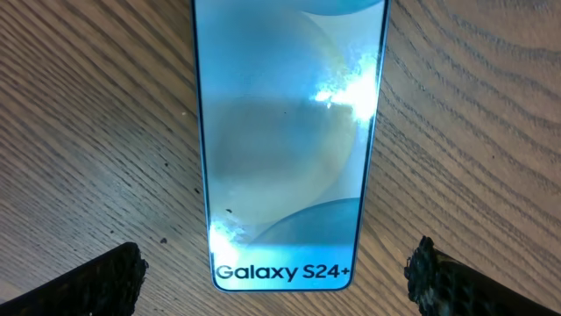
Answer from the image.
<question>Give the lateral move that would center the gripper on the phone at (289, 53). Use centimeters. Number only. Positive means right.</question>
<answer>+0.4</answer>
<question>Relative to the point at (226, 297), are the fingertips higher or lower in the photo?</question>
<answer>higher</answer>
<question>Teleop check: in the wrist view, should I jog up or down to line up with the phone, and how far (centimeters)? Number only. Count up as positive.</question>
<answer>+6.0</answer>
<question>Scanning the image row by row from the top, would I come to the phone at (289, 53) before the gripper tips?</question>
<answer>yes</answer>
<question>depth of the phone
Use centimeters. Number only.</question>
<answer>11.1</answer>
